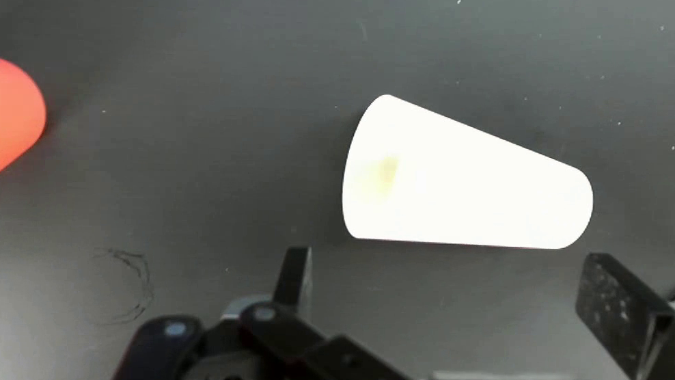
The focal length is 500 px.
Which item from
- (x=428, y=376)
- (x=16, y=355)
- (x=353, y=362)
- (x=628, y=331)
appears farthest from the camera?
(x=428, y=376)

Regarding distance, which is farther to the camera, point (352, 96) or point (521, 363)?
point (521, 363)

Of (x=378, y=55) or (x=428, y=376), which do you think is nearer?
(x=378, y=55)

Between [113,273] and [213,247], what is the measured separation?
6.9cm

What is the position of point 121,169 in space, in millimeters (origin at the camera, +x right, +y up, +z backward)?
(-139, 13, -331)

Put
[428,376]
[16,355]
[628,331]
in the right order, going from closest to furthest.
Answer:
[628,331] < [16,355] < [428,376]

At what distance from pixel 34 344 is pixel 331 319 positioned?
0.209 m

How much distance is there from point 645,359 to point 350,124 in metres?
0.250

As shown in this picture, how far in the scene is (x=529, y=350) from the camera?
0.424 meters

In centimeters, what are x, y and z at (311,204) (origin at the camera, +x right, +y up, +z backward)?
(-1.8, -1.1, -35.8)

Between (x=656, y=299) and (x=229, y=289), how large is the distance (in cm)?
29.3

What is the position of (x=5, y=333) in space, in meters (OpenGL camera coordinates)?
(-0.227, -0.098, -0.347)

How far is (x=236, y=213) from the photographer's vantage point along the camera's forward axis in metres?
0.351

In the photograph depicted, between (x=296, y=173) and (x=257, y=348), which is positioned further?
(x=296, y=173)

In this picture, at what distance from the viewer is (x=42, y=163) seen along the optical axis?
322 millimetres

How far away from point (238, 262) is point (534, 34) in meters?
0.262

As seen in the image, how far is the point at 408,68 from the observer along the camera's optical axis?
342 mm

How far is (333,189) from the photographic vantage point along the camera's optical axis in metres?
0.357

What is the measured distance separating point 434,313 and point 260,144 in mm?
193

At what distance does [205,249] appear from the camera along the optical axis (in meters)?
0.354

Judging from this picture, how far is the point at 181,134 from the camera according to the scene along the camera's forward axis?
0.331 metres

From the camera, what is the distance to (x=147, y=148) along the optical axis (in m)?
0.330

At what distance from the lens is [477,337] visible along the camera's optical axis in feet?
1.351
